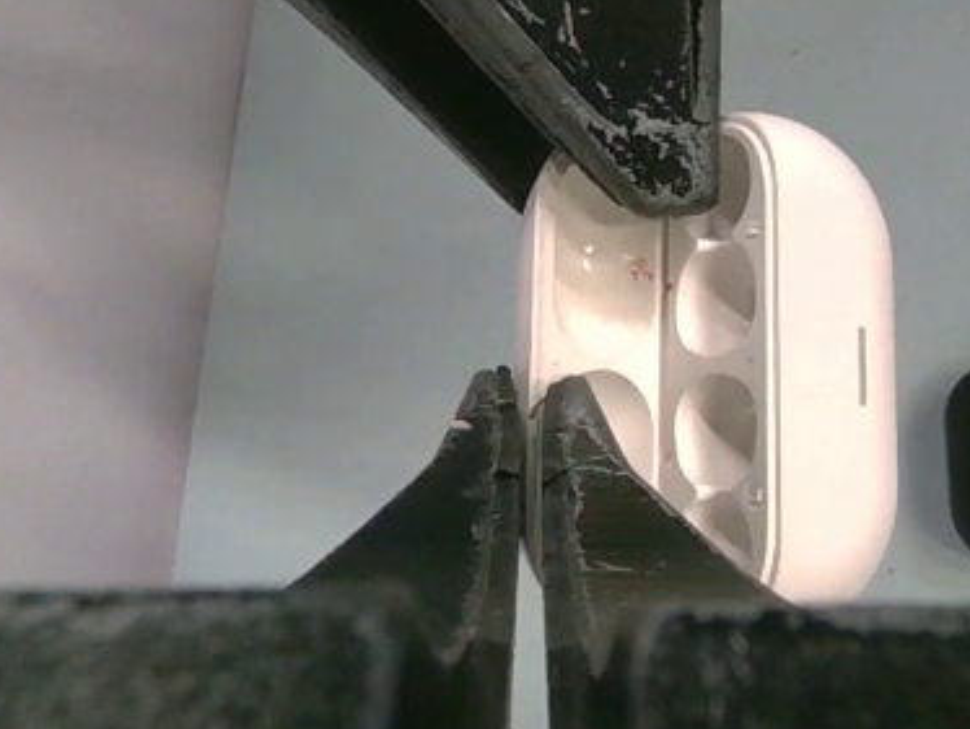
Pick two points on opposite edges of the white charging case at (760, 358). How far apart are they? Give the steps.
Actual size ~ 4.7 cm
Edges: (520, 358), (893, 358)
Apparent size = 893 - 520 = 373 px
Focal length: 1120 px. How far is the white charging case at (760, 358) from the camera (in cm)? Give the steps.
Distance from the camera = focal length * actual size / apparent size = 1120 * 4.7 / 373 = 14.1 cm
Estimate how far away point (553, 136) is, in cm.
13.9
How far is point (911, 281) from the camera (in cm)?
40.6
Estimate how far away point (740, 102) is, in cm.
46.0
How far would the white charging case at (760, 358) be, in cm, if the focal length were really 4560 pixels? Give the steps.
Distance from the camera = focal length * actual size / apparent size = 4560 * 4.7 / 373 = 57.5 cm
